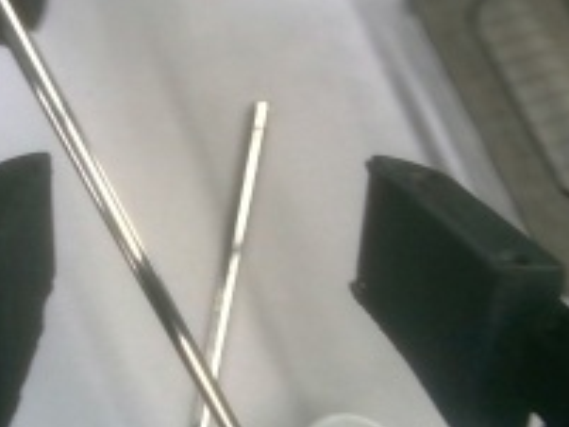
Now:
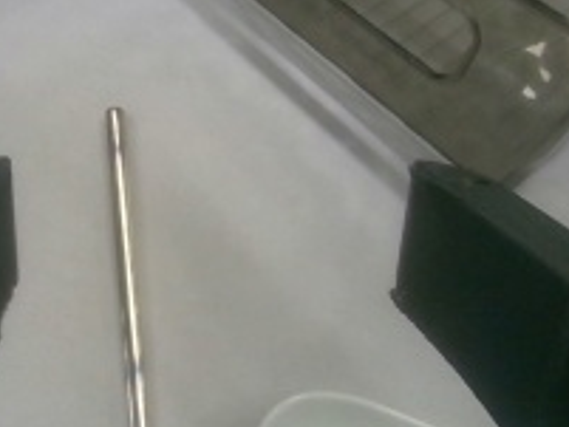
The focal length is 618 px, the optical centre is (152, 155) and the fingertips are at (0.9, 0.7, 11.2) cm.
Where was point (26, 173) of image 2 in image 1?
[165, 136]
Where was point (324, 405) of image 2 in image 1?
out of view
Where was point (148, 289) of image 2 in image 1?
[246, 275]
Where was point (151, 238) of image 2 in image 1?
[258, 232]
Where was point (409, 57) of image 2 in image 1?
[549, 166]
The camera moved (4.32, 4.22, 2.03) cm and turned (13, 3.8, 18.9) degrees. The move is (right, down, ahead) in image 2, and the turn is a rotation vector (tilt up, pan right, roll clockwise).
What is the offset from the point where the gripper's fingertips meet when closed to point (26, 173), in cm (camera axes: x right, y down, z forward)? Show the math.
In image 1: (165, 136)
Lens distortion: small
Corrected for the turn = (165, 136) rotated by (-13, -3.8, -18.9) degrees = (141, 279)
Disparity in x = 141 - 26 = 115 px
Pixels from centre = 141 - 152 = -11 px
Depth = (focal length * move right - pixels from centre * move ahead) / disparity = (618 * 4.32 - (-11) * 2.03) / 115 = (2669.76 - (-22.33)) / 115 = 2692.09 / 115 = 23.4 cm
Right of the camera = (x - centre x) * depth / focal length = (26 - 152) * 23.4 / 618 = -4.8 cm
Down from the camera = (y - centre y) * depth / focal length = (173 - 155) * 23.4 / 618 = 0.7 cm
From the fingertips = (right, down, depth) - fingertips = (-4.8, 0.7, 23.4) - (0.9, 0.7, 11.2) = (-5.7, 0.0, 12.2) cm
Between the fingers? no
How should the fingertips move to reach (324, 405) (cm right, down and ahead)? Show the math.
In image 1: out of view, so can't triangulate
Depth ~ 16.9 cm
Right of the camera = (x - centre x) * depth / focal length = (324 - 152) * 16.9 / 618 = 4.7 cm
Down from the camera = (y - centre y) * depth / focal length = (405 - 155) * 16.9 / 618 = 6.8 cm
From the fingertips = (right, down, depth) - fingertips = (4.7, 6.8, 16.9) - (0.9, 0.7, 11.2) = (3.8, 6.1, 5.7) cm
Between the fingers? no
